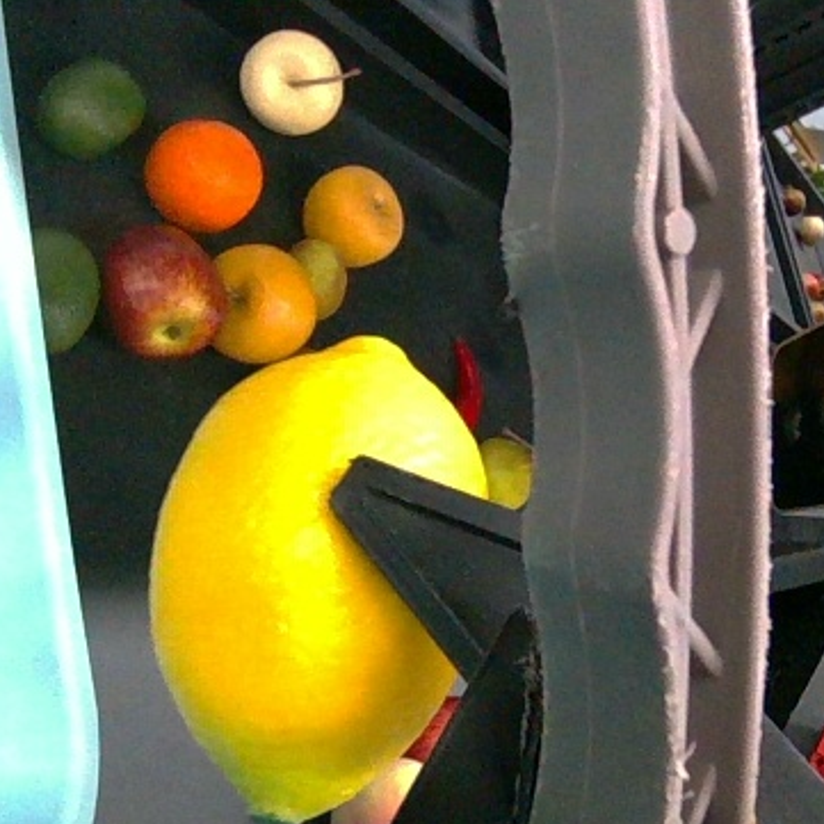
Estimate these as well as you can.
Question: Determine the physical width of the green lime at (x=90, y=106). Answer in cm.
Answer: 7 cm.

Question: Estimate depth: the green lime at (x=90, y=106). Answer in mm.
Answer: 566 mm.

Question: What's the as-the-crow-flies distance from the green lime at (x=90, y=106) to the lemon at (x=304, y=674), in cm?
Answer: 54 cm.

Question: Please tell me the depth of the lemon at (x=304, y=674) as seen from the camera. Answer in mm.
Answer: 148 mm.

